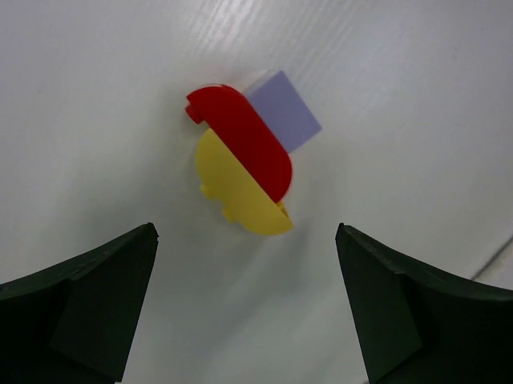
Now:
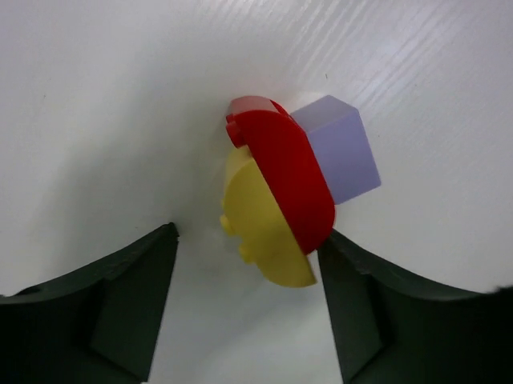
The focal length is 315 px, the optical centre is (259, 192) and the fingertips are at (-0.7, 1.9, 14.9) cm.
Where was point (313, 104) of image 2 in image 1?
[257, 79]
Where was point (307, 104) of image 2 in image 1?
[253, 81]
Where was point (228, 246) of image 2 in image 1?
[216, 215]
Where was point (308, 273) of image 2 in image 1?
[285, 220]
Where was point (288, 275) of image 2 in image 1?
[266, 224]
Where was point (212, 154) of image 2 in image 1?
[186, 138]
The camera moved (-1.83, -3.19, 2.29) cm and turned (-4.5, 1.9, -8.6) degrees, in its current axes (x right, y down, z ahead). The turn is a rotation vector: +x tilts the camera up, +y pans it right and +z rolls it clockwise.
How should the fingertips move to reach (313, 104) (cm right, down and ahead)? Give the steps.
In image 1: (257, 79)
Lens distortion: small
Without the rotation = (257, 79) rotated by (4.5, -1.9, 8.6) degrees = (266, 51)
Disparity in y = 51 − 104 = -53 px
Pixels from centre = 51 − 192 = -141 px
Depth = (focal length × move down − pixels from centre × move ahead) / disparity = (315 × (-3.19) − (-141) × 2.29) / (-53) = (-1004.85 − (-322.89)) / (-53) = -681.96 / (-53) = 12.9 cm
Right of the camera = (x − centre x) × depth / focal length = (313 − 259) × 12.9 / 315 = 2.2 cm
Down from the camera = (y − centre y) × depth / focal length = (104 − 192) × 12.9 / 315 = -3.6 cm
Offset = (right, down, depth) − fingertips = (2.2, -3.6, 12.9) − (-0.7, 1.9, 14.9) = (2.9, -5.5, -2.0) cm
Is that point where the fingertips would close? no
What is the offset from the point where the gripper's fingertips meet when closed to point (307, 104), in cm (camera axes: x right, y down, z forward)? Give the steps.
In image 1: (253, 81)
Lens distortion: small
Without the rotation = (253, 81) rotated by (4.5, -1.9, 8.6) degrees = (261, 52)
Disparity in y = 52 − 104 = -52 px
Pixels from centre = 52 − 192 = -140 px
Depth = (focal length × move down − pixels from centre × move ahead) / disparity = (315 × (-3.19) − (-140) × 2.29) / (-52) = (-1004.85 − (-320.6)) / (-52) = -684.25 / (-52) = 13.2 cm
Right of the camera = (x − centre x) × depth / focal length = (307 − 259) × 13.2 / 315 = 2.0 cm
Down from the camera = (y − centre y) × depth / focal length = (104 − 192) × 13.2 / 315 = -3.7 cm
Offset = (right, down, depth) − fingertips = (2.0, -3.7, 13.2) − (-0.7, 1.9, 14.9) = (2.7, -5.6, -1.7) cm
Is that point where the fingertips would close? no
